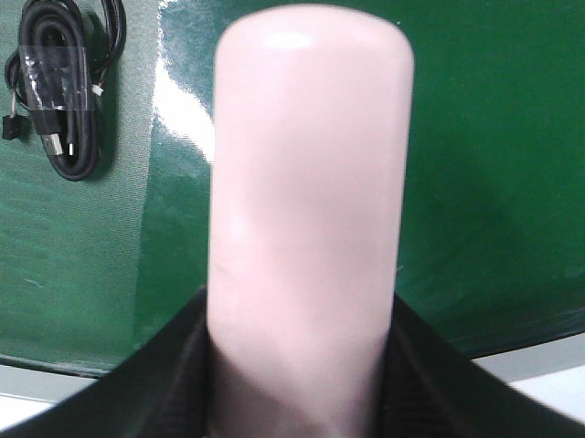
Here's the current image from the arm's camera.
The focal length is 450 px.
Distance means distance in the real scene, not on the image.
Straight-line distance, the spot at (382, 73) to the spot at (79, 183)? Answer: Approx. 25.8 centimeters
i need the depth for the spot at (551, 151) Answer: Approx. 27.4 centimeters
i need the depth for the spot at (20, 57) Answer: Approx. 24.7 centimeters
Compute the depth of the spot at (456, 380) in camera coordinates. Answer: Approx. 7.8 centimeters
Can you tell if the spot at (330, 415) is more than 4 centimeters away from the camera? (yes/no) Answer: Yes
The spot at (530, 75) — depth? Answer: Approx. 26.9 centimeters
